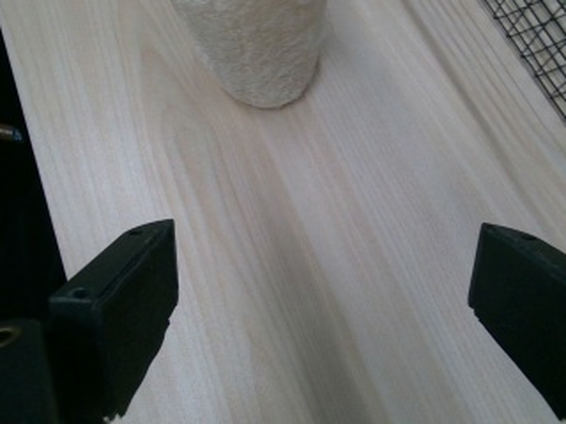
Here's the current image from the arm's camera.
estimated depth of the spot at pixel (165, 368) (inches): 6.3
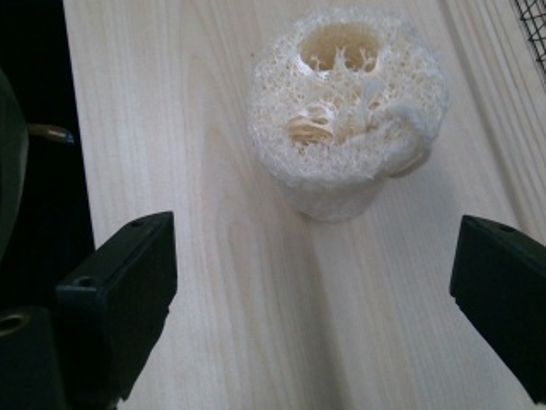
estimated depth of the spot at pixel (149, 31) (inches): 8.3
